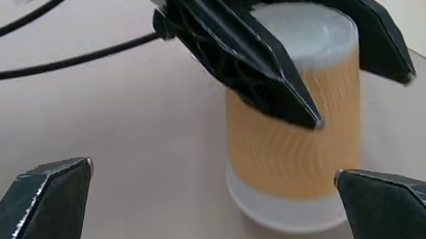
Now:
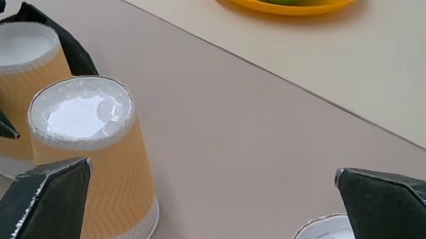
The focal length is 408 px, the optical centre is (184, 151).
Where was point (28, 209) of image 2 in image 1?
on the gripper
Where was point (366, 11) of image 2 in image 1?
out of view
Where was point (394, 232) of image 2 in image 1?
on the gripper
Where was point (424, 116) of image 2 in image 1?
out of view
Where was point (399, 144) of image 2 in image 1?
out of view
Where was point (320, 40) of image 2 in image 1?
out of view
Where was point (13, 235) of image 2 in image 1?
on the gripper
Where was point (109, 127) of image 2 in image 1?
hidden
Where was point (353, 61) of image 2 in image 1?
out of view
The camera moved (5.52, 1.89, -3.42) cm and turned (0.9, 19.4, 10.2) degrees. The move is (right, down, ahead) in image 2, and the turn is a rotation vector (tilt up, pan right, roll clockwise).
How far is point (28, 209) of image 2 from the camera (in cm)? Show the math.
In image 1: it moves with the camera, so can't triangulate
Depth by eye ≈ 6.7 cm
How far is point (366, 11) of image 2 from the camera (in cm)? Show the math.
In image 1: out of view, so can't triangulate
Depth by eye ≈ 48.3 cm
